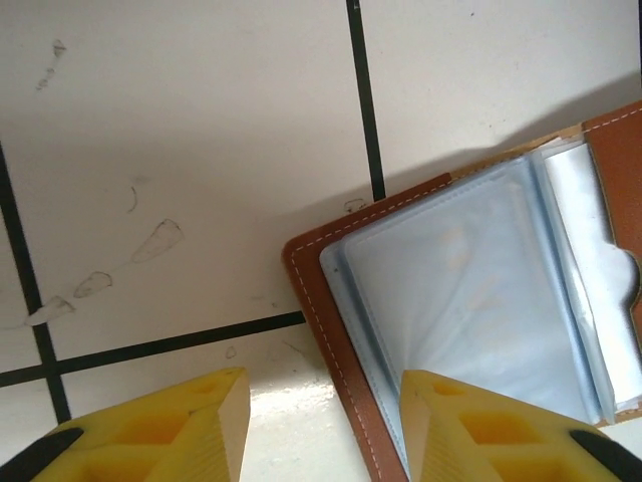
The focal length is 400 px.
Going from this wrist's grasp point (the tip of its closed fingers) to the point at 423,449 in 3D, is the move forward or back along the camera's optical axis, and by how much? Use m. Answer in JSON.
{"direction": "back", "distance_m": 0.020}

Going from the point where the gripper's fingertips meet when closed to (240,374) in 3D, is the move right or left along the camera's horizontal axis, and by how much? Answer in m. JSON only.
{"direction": "left", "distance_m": 0.018}

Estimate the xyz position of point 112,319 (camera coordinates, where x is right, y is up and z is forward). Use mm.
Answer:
(-57, -21, 109)

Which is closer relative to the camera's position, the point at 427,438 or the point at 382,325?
the point at 427,438

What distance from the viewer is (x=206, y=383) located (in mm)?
82

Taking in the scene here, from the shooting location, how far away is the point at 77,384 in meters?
0.109

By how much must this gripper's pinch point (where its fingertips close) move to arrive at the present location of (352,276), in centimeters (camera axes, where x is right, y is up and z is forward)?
(0.8, 2.5, 1.8)

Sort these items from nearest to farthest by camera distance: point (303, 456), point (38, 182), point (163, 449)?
point (163, 449) → point (38, 182) → point (303, 456)

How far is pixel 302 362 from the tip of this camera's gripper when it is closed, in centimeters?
2.8

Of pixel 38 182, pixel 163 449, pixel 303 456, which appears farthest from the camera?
pixel 303 456

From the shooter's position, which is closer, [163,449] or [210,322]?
[163,449]

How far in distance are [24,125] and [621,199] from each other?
0.173 m

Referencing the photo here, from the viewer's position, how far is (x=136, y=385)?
0.369ft

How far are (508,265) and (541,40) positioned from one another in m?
0.073

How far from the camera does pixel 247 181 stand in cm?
11.2

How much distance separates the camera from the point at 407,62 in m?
0.118

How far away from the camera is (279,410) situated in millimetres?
121

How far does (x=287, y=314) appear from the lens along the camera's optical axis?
11.9 cm

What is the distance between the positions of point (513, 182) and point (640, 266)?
0.181ft

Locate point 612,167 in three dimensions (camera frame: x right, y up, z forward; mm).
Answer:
(91, 24, 122)

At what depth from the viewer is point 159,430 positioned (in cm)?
7.2

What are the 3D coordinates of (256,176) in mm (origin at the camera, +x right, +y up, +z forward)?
(-18, 19, 113)

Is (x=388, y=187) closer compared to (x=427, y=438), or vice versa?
(x=427, y=438)

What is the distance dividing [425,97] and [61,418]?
140 mm

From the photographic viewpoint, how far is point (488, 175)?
0.118 m

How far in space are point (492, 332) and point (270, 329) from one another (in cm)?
6.7

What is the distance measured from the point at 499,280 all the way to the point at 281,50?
9.2 cm
